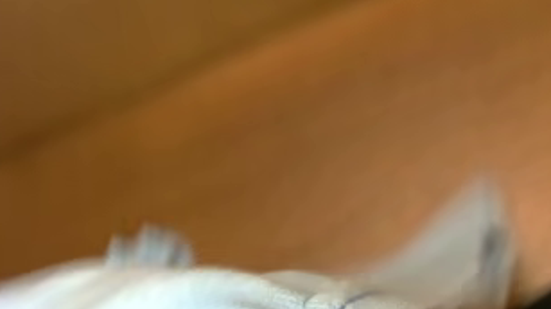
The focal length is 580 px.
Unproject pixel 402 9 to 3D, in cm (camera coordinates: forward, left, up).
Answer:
(66.4, -15.0, 16.9)

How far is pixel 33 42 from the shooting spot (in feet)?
2.203

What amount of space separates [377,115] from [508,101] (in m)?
0.139

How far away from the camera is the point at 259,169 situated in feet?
2.188

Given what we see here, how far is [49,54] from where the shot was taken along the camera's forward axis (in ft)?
2.277

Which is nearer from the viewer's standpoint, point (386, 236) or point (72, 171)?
point (386, 236)

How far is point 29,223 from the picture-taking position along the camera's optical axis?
78.4cm

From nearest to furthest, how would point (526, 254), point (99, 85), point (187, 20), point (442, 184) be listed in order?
point (526, 254), point (442, 184), point (187, 20), point (99, 85)

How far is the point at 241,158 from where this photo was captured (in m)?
0.683

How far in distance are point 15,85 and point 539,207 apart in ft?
1.986

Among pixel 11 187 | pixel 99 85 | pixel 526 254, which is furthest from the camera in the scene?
pixel 11 187

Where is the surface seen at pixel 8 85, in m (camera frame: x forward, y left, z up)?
(0.726, 0.314, 0.083)

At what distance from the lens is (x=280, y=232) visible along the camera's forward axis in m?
0.626

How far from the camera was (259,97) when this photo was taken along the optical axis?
0.705m

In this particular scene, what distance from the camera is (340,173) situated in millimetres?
622

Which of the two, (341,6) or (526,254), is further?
(341,6)

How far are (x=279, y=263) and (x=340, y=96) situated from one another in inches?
7.75

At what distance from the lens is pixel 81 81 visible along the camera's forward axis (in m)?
0.747

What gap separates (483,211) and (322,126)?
0.203 m

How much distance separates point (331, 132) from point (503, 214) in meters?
0.206

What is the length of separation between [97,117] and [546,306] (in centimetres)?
59.6

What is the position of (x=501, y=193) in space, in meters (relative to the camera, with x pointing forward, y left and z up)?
(0.540, -0.218, -0.037)

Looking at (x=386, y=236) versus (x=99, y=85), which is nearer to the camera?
(x=386, y=236)
